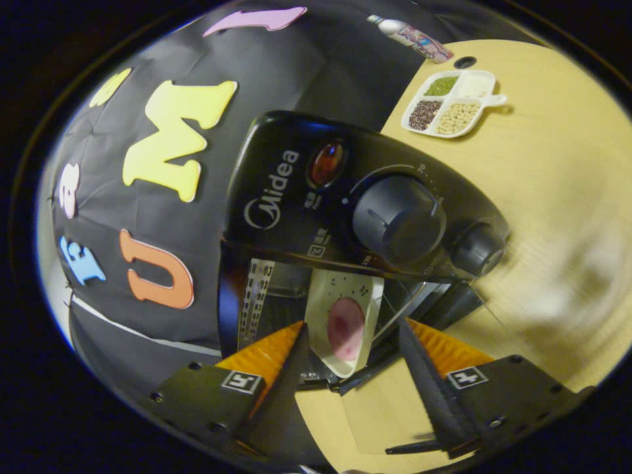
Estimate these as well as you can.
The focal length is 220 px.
> Which is farther out, point (x=486, y=326) or point (x=326, y=109)?
point (x=326, y=109)
> Which is farther out, point (x=471, y=254) or point (x=370, y=209)?
point (x=471, y=254)
> Which is farther out, point (x=435, y=118) or point (x=392, y=353)?
point (x=435, y=118)
> Let me know whether point (x=457, y=205) is farther from the camera than 2.6 inches. Write 1 for yes and 0 for no.
1
> Tell me how far it is between point (x=486, y=326) and point (x=457, y=205). I need it in inches. Just the number.
5.6
> What is the direct line distance between point (x=326, y=109) and point (x=435, y=118)? I need it in inches. Just the number.
9.9
